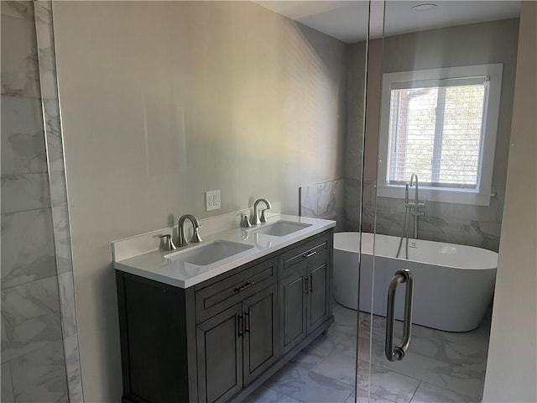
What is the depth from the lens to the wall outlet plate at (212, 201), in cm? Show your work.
Edges: (212, 190), (212, 210)
Actual size parallel to the image plane ≈ 13.1 cm
Size in the image = 210 - 190 = 20 px
Focal length ≈ 390 px
Depth = focal length · actual size / size in the image = 390 · 13.1 / 20 = 255.4 cm
